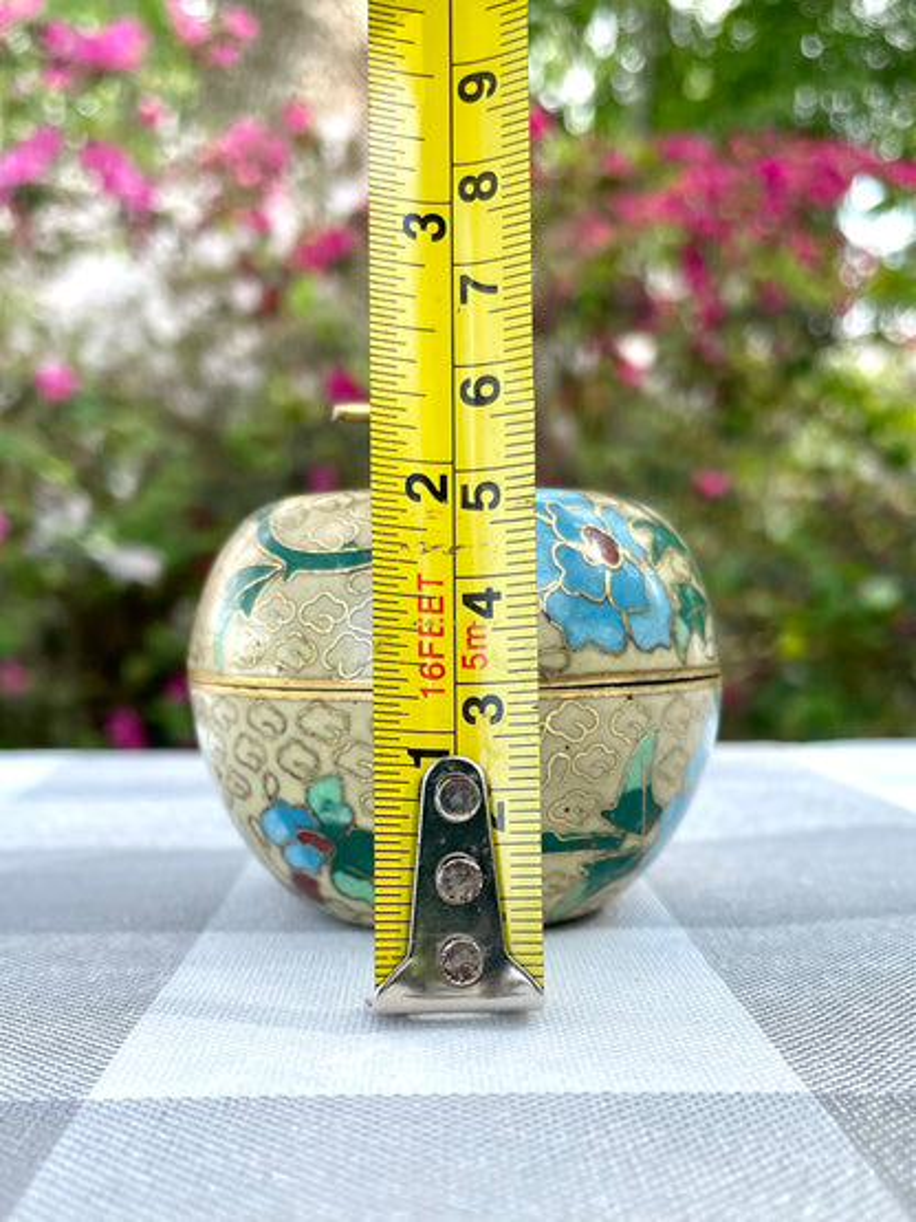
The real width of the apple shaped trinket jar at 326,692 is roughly 2.3 inches.
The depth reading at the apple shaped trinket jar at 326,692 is 8.9 inches.
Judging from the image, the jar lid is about 2.2 inches long.
